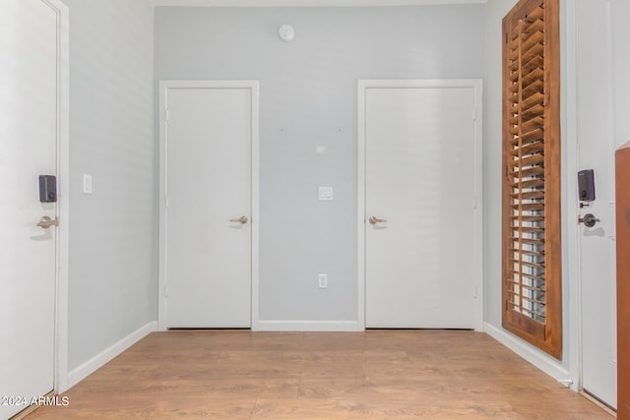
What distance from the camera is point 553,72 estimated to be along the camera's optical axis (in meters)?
2.03

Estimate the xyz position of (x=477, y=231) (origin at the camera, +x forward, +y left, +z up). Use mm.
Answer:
(2908, -1331, -177)

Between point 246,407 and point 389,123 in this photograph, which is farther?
point 389,123

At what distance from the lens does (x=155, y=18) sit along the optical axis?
9.71ft

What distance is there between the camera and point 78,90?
2.04 metres

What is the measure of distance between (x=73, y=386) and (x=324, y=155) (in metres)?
2.23

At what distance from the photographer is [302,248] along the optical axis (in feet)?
9.70

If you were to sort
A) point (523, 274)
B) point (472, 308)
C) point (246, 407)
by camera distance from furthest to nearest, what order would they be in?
point (472, 308), point (523, 274), point (246, 407)

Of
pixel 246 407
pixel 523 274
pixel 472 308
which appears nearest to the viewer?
pixel 246 407

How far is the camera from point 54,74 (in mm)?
1864

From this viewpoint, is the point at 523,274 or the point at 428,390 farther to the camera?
the point at 523,274

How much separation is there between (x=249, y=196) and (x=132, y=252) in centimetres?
97

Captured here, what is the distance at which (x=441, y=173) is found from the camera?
292cm

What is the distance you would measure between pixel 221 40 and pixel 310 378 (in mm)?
2650

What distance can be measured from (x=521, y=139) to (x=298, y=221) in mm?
1704

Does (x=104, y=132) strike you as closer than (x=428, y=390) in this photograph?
No

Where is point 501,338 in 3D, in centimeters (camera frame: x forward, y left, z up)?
(262, -137, -95)

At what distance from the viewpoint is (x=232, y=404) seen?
177 cm

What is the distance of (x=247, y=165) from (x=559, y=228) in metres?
2.21

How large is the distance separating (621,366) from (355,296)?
6.38 ft

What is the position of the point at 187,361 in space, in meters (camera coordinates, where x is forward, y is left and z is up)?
(2.30, 0.82, -0.98)

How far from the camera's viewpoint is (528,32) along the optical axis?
2.29 metres

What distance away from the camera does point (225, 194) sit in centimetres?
296
